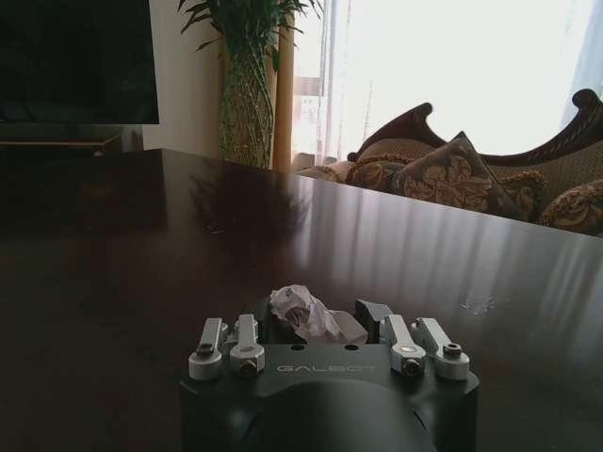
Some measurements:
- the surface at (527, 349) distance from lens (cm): 20
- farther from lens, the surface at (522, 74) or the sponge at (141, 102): not in this picture
